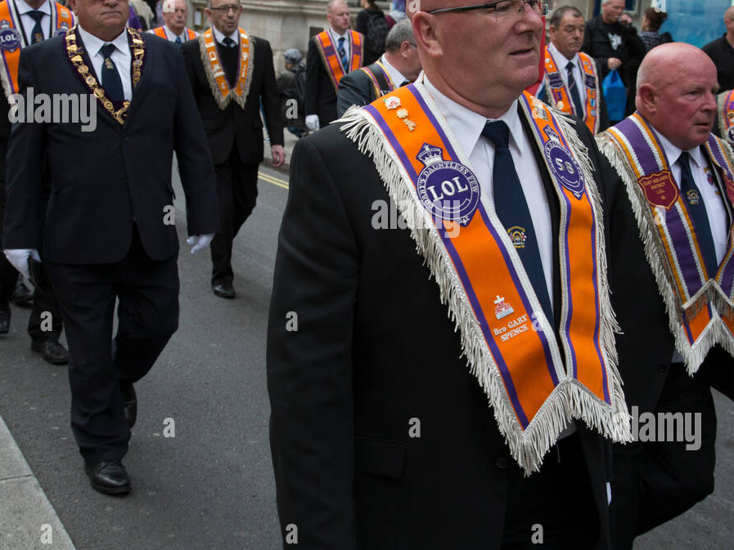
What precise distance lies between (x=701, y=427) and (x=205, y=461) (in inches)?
92.8

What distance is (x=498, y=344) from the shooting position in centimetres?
222

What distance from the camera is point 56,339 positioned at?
632 cm

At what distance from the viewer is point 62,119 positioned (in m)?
4.50

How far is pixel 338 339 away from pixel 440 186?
404mm

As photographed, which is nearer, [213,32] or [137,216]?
[137,216]

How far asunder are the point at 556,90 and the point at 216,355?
3.42 m

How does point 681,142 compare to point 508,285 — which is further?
point 681,142

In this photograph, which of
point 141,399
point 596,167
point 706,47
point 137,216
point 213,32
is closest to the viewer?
point 596,167

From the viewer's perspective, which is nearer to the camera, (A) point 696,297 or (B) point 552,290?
(B) point 552,290

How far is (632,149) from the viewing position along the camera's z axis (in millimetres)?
3671

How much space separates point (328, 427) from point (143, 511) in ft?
8.06

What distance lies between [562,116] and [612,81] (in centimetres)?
883

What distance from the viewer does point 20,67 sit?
4599mm

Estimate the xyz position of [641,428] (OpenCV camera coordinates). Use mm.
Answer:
(884, 495, 3281)

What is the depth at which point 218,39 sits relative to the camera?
25.6ft

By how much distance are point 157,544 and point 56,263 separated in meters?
1.29

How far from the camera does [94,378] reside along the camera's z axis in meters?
4.50

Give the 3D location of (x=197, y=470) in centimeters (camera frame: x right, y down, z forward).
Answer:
(-77, 89, 476)

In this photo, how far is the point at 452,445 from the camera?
222 centimetres

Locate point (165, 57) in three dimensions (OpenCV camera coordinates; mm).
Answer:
(-909, -984, 4682)

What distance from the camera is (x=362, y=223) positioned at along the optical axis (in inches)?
86.2

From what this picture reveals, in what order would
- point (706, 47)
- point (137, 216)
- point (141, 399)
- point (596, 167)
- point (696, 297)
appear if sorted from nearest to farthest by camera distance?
point (596, 167)
point (696, 297)
point (137, 216)
point (141, 399)
point (706, 47)
